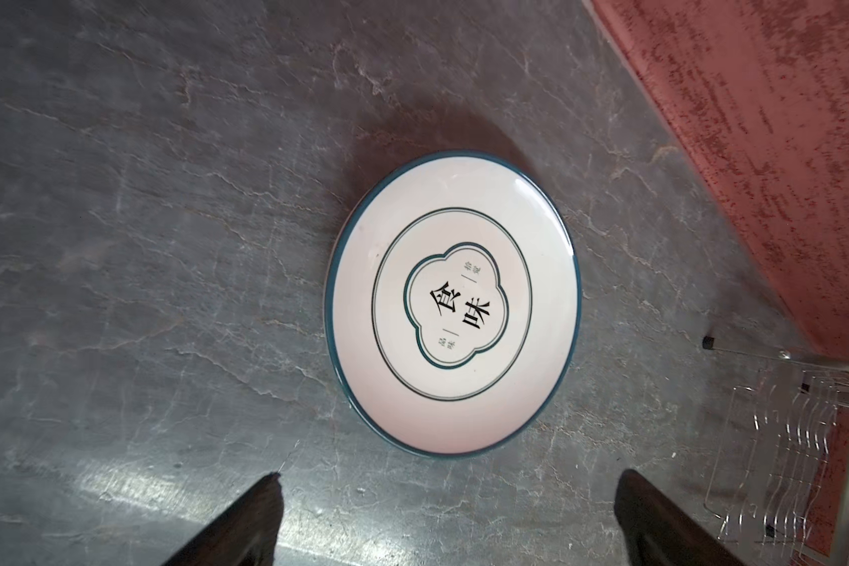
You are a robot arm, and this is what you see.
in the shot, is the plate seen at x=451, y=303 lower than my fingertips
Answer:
No.
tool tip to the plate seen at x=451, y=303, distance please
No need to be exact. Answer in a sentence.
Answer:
The gap from the gripper tips to the plate is around 0.17 metres.
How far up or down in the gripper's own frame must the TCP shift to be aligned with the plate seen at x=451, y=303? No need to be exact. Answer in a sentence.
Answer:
The up/down offset of the plate seen at x=451, y=303 from the tool axis, in gripper coordinates, is 0.03 metres down.
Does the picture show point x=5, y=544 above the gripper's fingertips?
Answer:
No.
